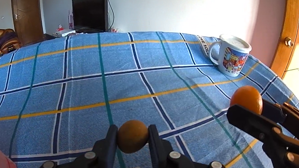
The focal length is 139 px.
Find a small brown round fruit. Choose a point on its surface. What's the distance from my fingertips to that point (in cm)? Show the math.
Where the fingertips would meet: at (132, 130), depth ≈ 13.1 cm
Small brown round fruit: at (132, 136), depth ≈ 10.3 cm
Ahead = object depth − fingertip depth = 10.3 − 13.1 = -2.8 cm
Right of the fingertips ≈ 0.0 cm
Down from the fingertips ≈ -0.2 cm
Total distance = √(ahead² + right² + down²) = √((-2.8)² + 0.0² + (-0.2)²) = 2.8 cm
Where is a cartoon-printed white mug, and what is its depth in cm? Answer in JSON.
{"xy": [231, 58], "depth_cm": 28.2}
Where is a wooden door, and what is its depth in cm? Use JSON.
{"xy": [28, 9], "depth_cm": 247.5}
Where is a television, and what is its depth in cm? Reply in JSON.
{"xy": [90, 13], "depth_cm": 142.2}
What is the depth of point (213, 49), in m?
0.351
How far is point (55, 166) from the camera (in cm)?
6.4
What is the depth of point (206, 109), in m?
0.206
